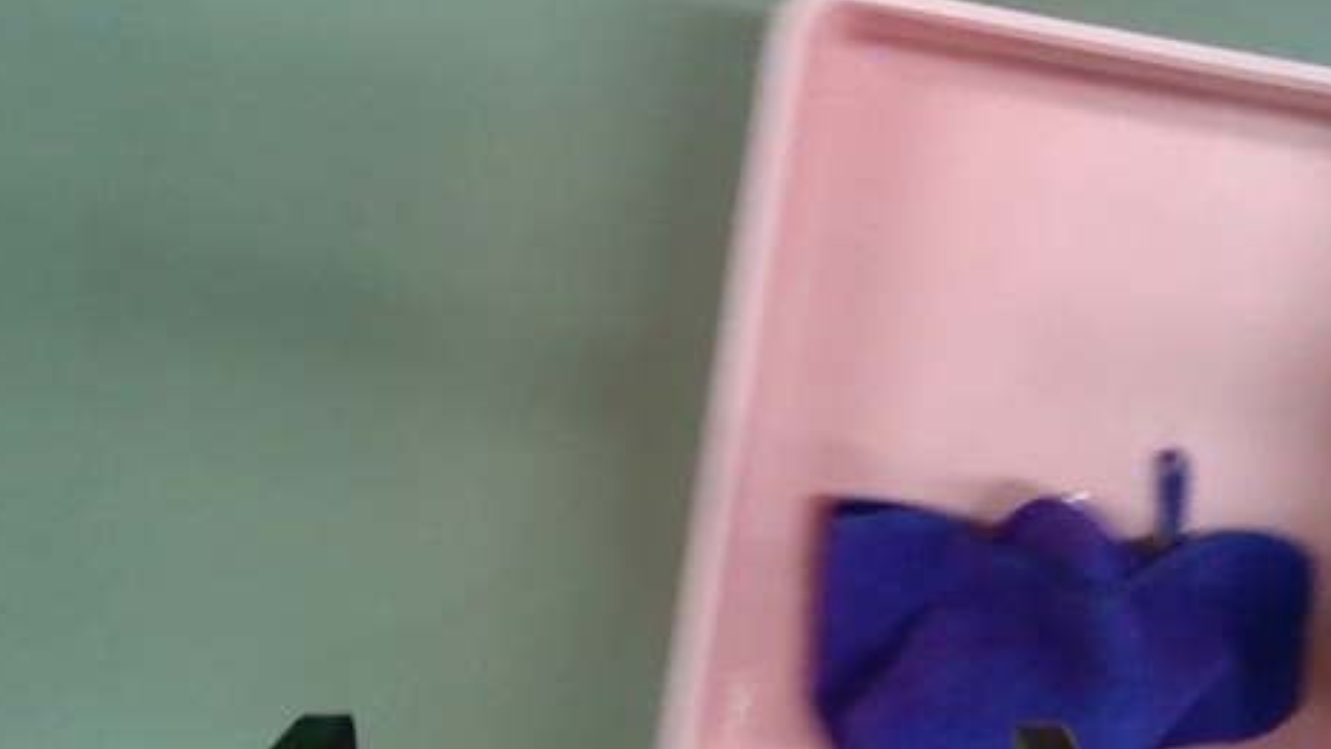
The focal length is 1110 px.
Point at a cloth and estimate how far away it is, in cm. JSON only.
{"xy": [1051, 644], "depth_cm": 35.2}
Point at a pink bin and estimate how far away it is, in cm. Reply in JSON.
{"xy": [1105, 225], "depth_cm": 36.7}
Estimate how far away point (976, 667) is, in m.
0.366
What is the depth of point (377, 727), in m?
0.455
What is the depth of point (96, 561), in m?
0.445
